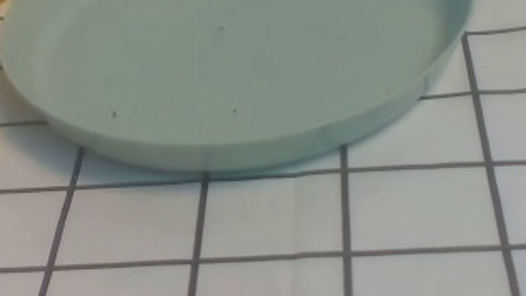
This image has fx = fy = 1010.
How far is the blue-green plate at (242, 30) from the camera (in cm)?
39.1
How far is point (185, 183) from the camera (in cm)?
34.9
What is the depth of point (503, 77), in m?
0.371
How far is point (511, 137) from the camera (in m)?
0.345
